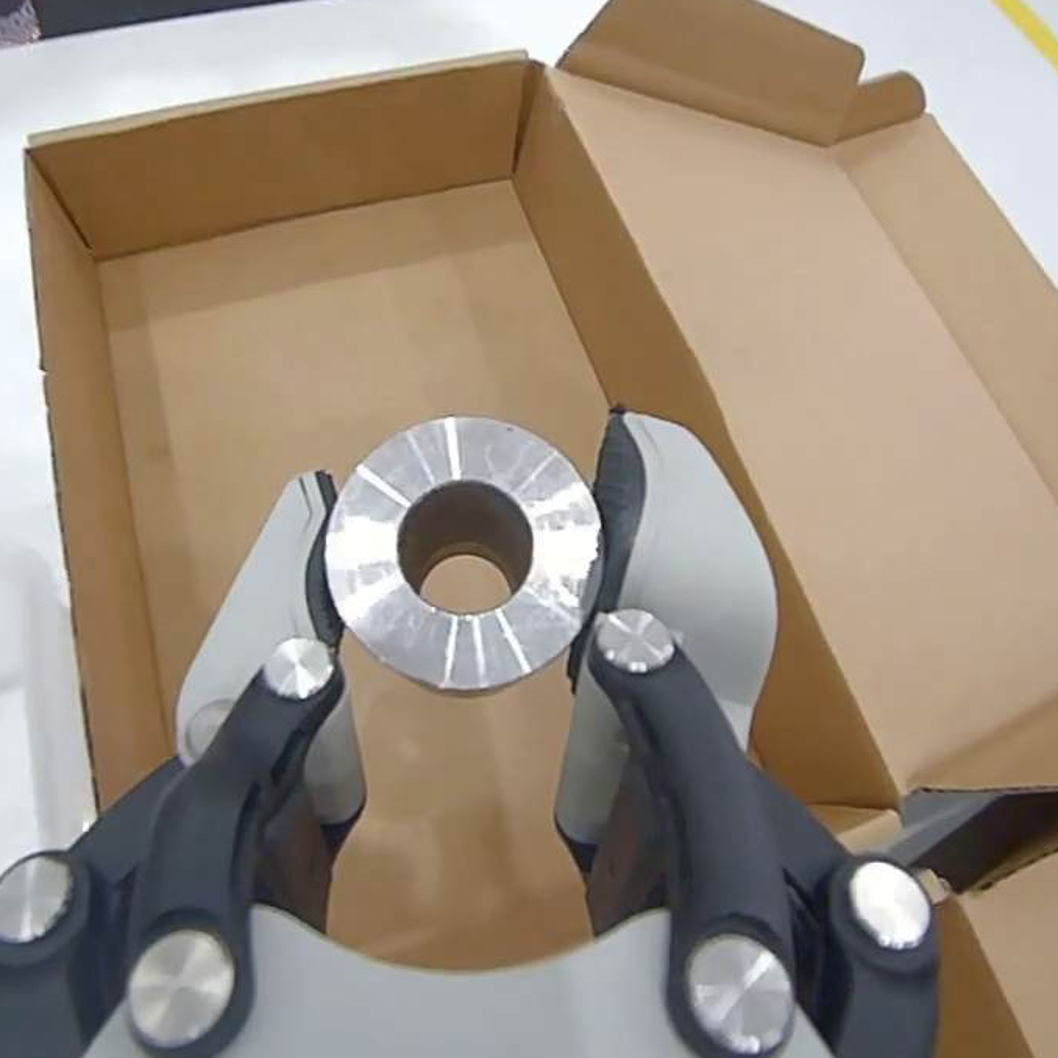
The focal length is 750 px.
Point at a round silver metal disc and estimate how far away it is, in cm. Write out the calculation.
Pixel: (537, 498)
Edge pixels: (428, 683), (491, 421)
Apparent size = sqrt((491 - 428)**2 + (683 - 421)**2) = 269 px
Actual size ~ 3.9 cm
Distance = focal length * actual size / apparent size = 750 * 3.9 / 269 = 10.9 cm
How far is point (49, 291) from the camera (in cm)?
26.6
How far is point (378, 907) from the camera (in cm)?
24.3
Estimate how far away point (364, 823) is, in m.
0.25
